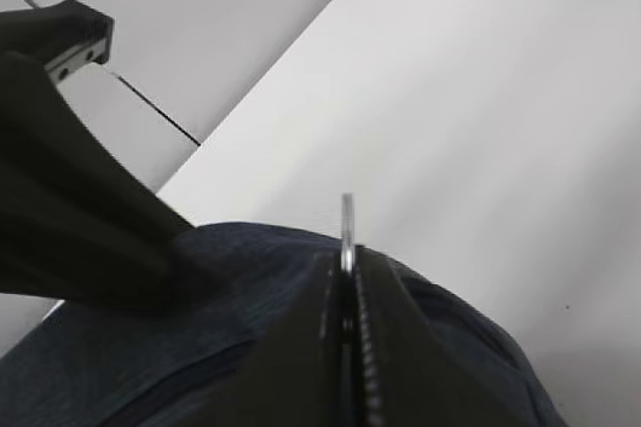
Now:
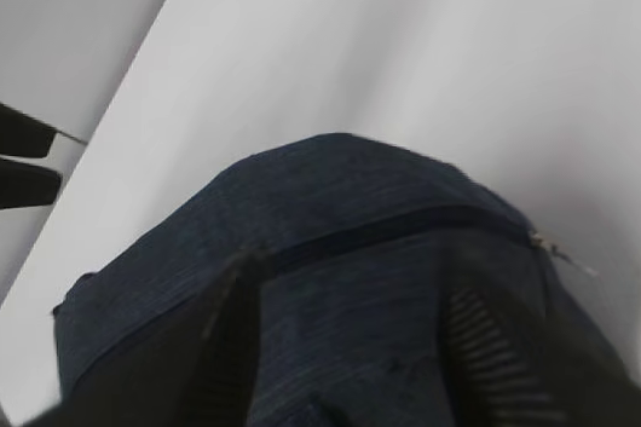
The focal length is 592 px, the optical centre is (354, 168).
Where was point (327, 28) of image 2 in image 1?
[477, 64]
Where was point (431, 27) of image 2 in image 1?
[613, 79]
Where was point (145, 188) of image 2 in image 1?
[239, 198]
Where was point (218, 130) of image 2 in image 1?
[328, 153]
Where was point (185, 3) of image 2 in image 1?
[334, 21]
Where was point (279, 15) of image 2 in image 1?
[427, 44]
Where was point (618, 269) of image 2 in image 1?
out of view
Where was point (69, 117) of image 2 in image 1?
[193, 112]
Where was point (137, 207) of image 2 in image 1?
[224, 217]
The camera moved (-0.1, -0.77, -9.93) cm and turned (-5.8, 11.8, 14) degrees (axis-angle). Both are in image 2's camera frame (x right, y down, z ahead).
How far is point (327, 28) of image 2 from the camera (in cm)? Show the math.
Match in image 1: (477, 64)
Lens distortion: small
Without the rotation = (477, 64) rotated by (5.8, -11.8, -14) degrees = (320, -9)
Parallax in y = -9 - 28 = -37 px
Pixels from centre = -9 - 168 = -177 px
Depth = (focal length * move down - pixels from centre * move ahead) / parallax = (592 * (-0.77) - (-177) * (-9.93)) / (-37) = (-455.84 - 1757.61) / (-37) = -2213.45 / (-37) = 59.8 cm
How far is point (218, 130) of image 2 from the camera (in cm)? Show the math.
Match in image 1: (328, 153)
Lens distortion: small
Without the rotation = (328, 153) rotated by (5.8, -11.8, -14) degrees = (193, 114)
Parallax in x = 193 - 218 = -25 px
Pixels from centre = 193 - 354 = -161 px
Depth = (focal length * move right - pixels from centre * move ahead) / parallax = (592 * (-0.1) - (-161) * (-9.93)) / (-25) = (-59.2 - 1598.73) / (-25) = -1657.93 / (-25) = 66.3 cm
